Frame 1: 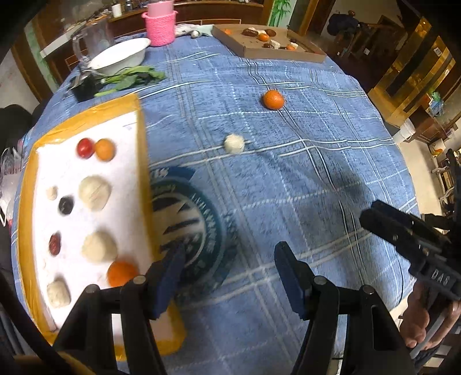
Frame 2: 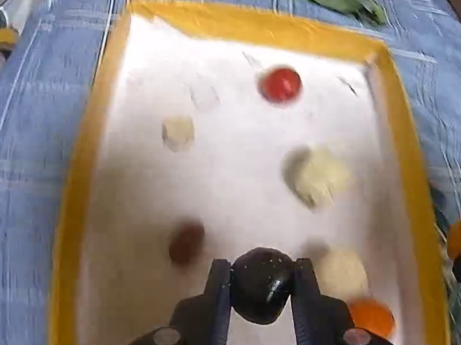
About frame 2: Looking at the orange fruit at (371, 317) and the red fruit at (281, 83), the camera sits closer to the orange fruit.
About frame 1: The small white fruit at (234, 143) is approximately 1.0 inches in width.
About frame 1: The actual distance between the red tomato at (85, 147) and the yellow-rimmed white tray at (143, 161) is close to 4.1 inches.
